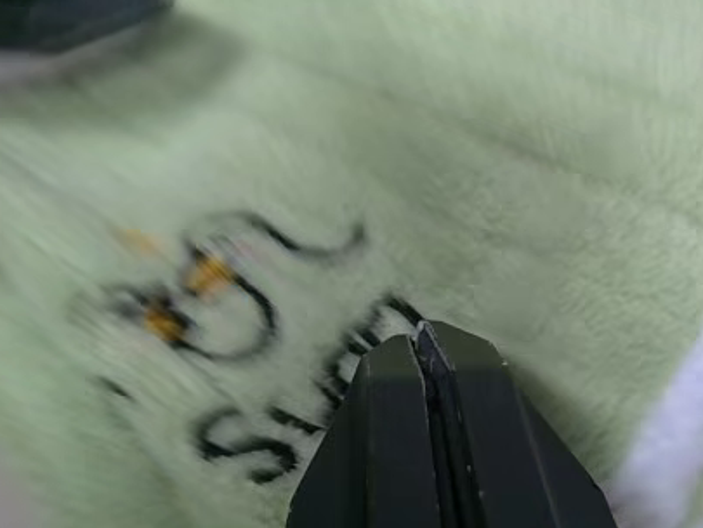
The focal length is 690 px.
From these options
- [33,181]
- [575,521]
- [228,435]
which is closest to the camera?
[575,521]

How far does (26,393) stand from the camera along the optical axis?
107 mm

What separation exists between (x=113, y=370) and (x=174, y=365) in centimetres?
1.0

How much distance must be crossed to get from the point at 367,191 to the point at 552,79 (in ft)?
0.113

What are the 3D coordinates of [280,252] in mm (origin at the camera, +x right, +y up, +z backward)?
(-11, 2, -110)

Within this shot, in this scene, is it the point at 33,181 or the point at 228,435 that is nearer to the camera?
the point at 228,435

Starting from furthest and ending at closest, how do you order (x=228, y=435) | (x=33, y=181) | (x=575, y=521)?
(x=33, y=181) → (x=228, y=435) → (x=575, y=521)

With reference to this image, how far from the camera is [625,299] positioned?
3.48 inches

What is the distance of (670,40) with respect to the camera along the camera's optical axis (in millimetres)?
106

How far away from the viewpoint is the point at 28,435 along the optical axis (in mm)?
103

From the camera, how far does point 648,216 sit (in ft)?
0.304

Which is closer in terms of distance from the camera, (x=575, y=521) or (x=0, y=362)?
(x=575, y=521)

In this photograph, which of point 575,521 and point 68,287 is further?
point 68,287

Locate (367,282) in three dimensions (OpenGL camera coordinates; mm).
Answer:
(2, -3, -104)

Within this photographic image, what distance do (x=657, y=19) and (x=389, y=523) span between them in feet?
0.298

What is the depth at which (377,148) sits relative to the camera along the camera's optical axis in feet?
0.386

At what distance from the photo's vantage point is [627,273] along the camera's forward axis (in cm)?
9.0

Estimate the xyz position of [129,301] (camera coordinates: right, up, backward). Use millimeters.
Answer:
(-35, -6, -108)

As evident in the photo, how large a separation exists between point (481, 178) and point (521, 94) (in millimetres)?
16

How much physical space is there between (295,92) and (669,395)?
0.277 feet

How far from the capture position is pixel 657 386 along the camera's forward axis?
8.2 centimetres

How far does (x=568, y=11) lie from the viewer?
116 millimetres

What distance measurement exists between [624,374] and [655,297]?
11 millimetres
